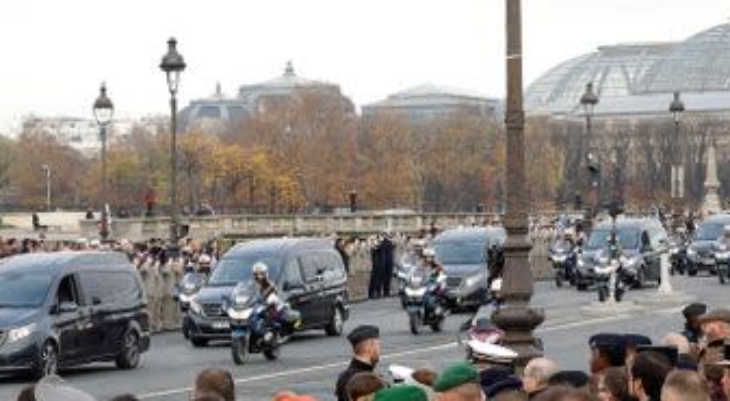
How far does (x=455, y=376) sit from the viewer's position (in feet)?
31.2

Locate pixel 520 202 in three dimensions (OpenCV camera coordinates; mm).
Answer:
(1540, 25, 21199)

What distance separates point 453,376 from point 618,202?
48.9 meters

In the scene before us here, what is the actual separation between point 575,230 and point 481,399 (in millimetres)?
58372

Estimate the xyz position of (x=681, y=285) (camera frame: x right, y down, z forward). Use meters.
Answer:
(9.06, 2.44, 61.68)

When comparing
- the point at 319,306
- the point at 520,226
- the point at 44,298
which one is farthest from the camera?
the point at 319,306

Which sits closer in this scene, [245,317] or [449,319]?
[245,317]

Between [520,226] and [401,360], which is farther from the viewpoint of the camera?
[401,360]

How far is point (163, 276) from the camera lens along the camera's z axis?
149 feet

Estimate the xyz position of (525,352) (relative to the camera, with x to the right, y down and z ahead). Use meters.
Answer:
(1.48, 1.41, 19.76)

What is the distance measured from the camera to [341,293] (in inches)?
1648

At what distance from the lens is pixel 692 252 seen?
65767mm

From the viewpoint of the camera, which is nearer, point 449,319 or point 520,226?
point 520,226

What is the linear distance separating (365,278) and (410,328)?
49.5 feet

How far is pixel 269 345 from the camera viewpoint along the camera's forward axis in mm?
35786

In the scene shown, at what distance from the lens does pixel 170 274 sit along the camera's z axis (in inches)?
1812

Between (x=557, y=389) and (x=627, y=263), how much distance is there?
168ft

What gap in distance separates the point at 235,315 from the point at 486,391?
23.5 meters

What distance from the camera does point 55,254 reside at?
33.6 metres

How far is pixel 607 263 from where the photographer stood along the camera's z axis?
56798 mm

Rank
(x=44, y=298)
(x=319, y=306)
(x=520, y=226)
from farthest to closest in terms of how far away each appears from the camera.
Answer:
1. (x=319, y=306)
2. (x=44, y=298)
3. (x=520, y=226)

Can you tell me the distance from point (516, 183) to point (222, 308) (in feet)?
58.1
